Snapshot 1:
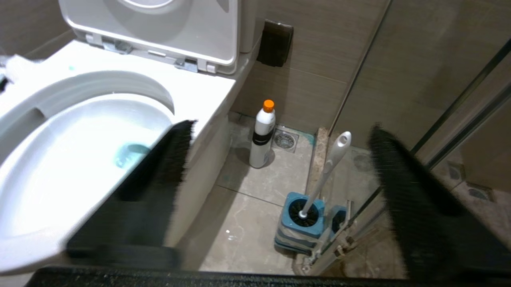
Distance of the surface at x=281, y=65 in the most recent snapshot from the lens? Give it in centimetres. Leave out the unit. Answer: 85.1
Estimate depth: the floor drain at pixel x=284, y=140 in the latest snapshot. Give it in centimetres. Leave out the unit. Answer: 103.4
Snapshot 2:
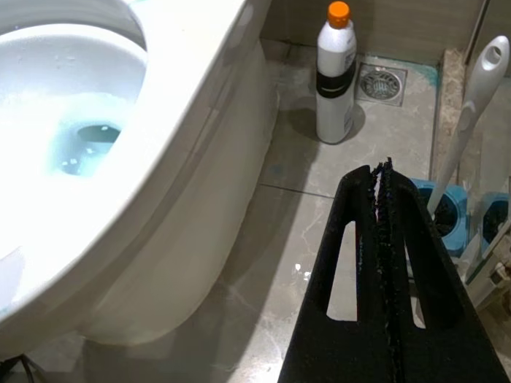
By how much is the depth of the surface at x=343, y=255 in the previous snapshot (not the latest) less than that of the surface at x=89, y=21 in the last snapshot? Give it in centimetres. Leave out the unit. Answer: 9.5
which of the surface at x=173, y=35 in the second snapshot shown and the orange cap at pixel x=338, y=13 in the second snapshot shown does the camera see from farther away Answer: orange cap at pixel x=338, y=13 in the second snapshot shown
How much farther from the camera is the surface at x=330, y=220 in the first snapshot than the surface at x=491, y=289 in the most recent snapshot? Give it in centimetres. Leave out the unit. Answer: 10.4
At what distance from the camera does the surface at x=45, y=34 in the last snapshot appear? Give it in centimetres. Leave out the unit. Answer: 59.2
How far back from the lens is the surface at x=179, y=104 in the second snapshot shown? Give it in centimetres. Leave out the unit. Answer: 42.9
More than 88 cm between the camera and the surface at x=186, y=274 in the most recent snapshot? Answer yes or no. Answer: No.
